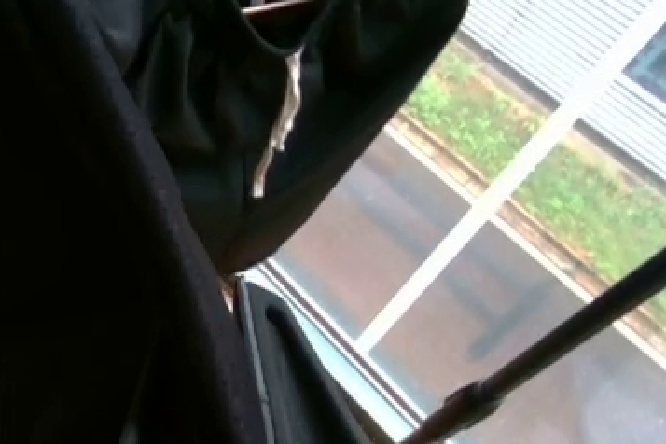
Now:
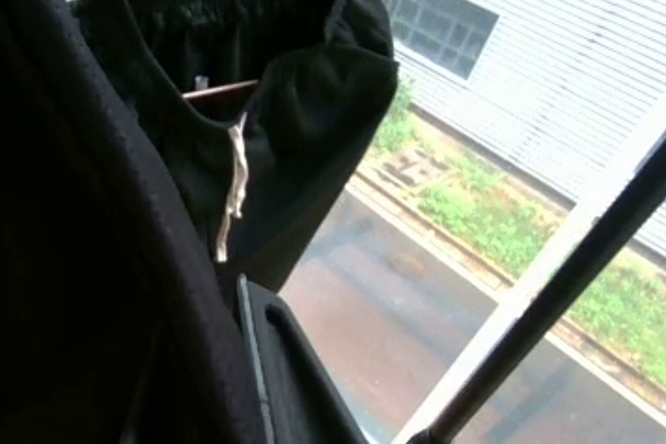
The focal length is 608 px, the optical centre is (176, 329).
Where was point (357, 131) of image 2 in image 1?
[416, 56]
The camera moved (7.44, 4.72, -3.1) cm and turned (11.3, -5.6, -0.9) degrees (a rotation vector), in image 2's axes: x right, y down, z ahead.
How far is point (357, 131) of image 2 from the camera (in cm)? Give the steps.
Match in image 1: (416, 56)
Lens distortion: small
Corrected for the turn = (416, 56) rotated by (-11.3, 5.6, 0.9) degrees = (472, 186)
Shift in x = 472 − 357 = 115 px
Pixels from centre = 472 − 176 = 296 px
Depth = (focal length × move right − pixels from centre × move ahead) ÷ shift = (608 × 7.44 − 296 × (-3.1)) ÷ 115 = (4523.52 − (-917.6)) ÷ 115 = 5441.12 ÷ 115 = 47.3 cm
